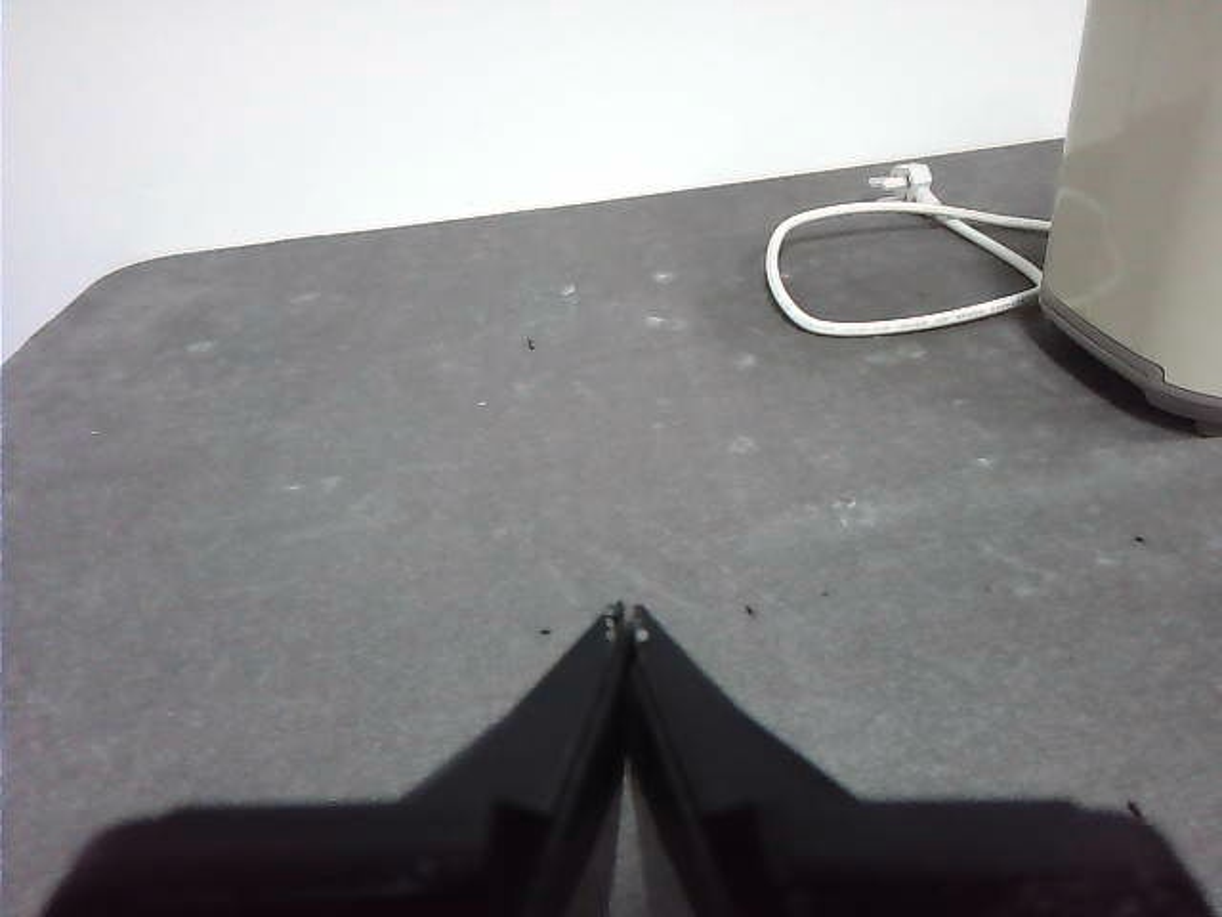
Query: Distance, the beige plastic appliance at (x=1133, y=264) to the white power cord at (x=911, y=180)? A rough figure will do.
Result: 12 inches
